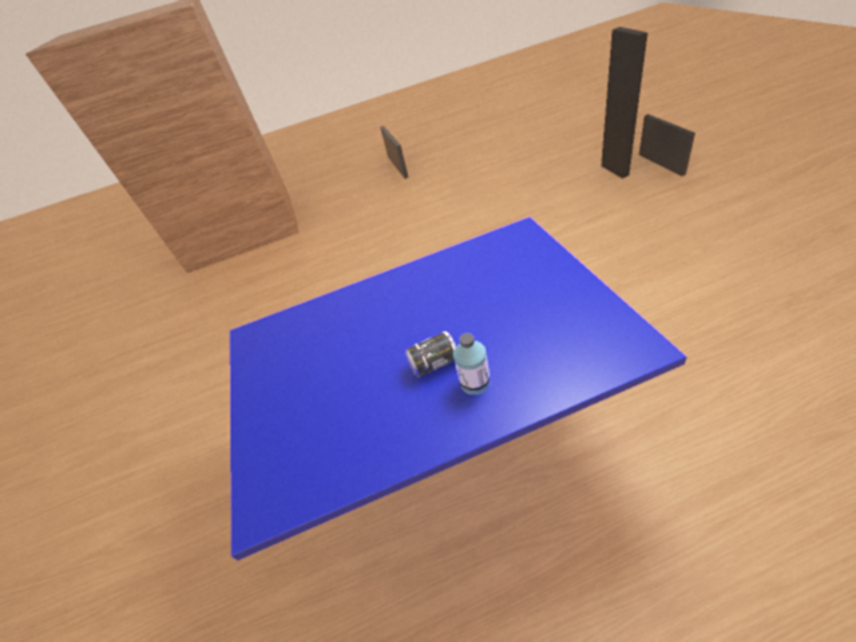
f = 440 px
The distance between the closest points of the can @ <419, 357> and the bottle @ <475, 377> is 3.0cm.
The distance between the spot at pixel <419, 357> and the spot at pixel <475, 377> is 14.2cm.
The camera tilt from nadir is 47 degrees.
